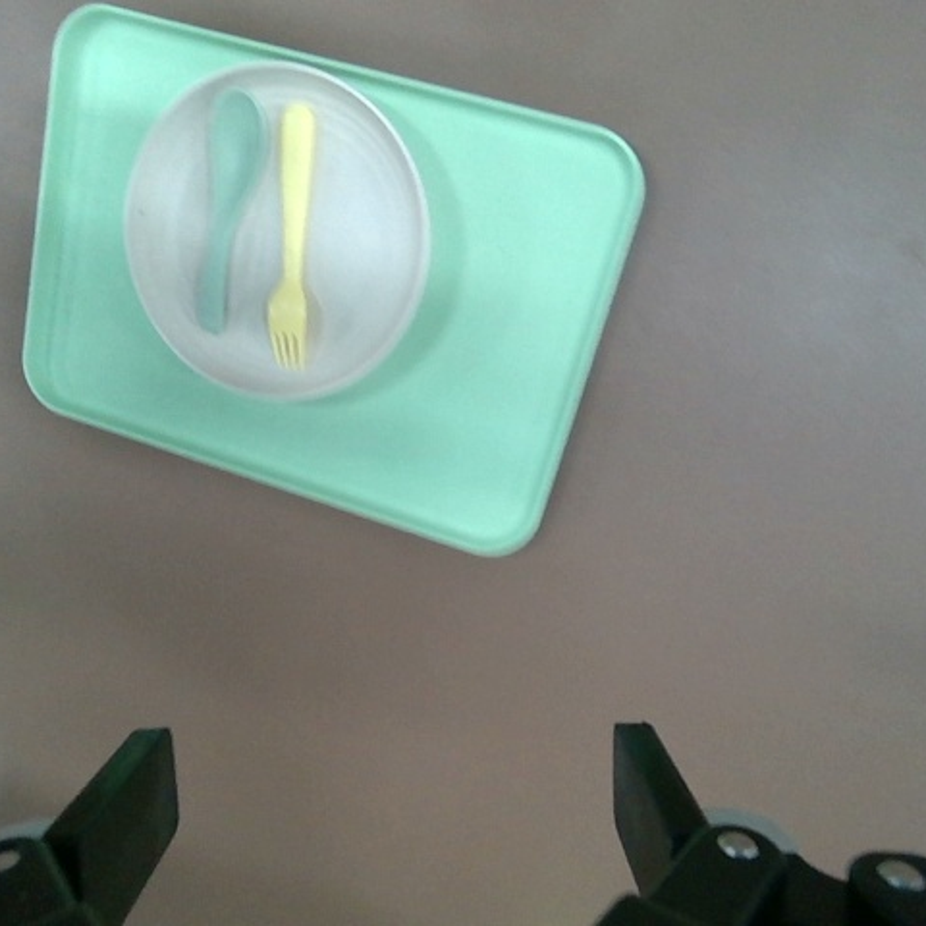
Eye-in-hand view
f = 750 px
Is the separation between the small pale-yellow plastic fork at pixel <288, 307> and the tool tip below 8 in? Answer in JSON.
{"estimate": false}
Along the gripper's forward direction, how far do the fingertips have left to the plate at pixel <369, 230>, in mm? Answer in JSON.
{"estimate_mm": 315}
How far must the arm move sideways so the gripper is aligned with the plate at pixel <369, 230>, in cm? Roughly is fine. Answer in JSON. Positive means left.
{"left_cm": 3}
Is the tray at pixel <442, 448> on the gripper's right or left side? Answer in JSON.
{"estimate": "right"}
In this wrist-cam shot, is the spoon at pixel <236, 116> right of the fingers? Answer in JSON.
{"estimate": false}
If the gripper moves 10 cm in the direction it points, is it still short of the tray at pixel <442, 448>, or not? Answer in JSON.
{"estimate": true}
